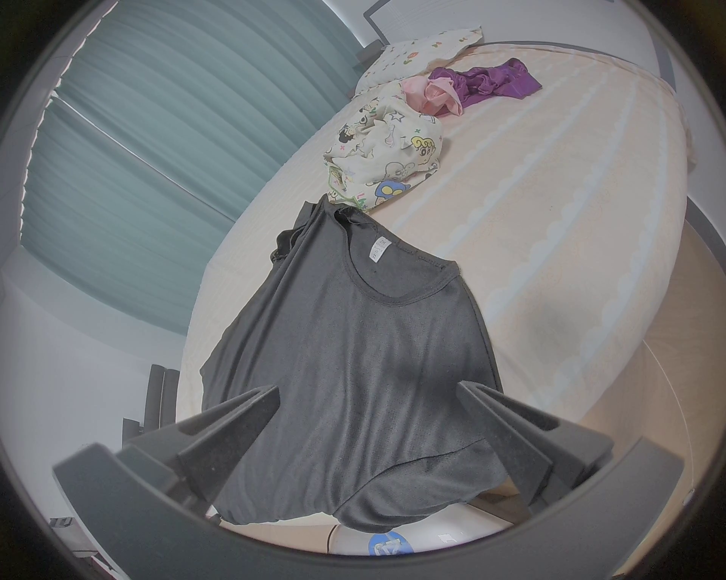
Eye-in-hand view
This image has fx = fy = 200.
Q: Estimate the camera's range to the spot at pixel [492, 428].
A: 57 mm
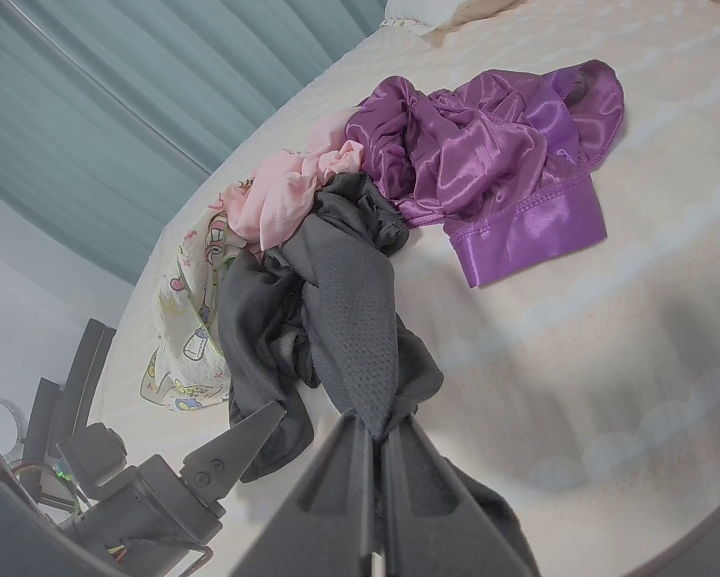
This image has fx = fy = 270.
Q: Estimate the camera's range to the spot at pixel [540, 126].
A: 158 mm
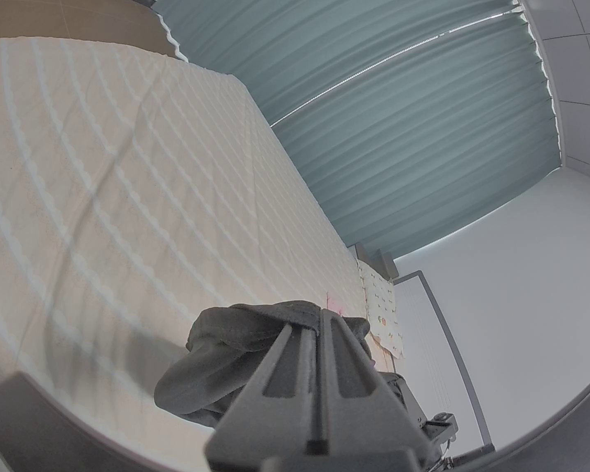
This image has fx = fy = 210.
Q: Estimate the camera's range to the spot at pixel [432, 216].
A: 1763 mm
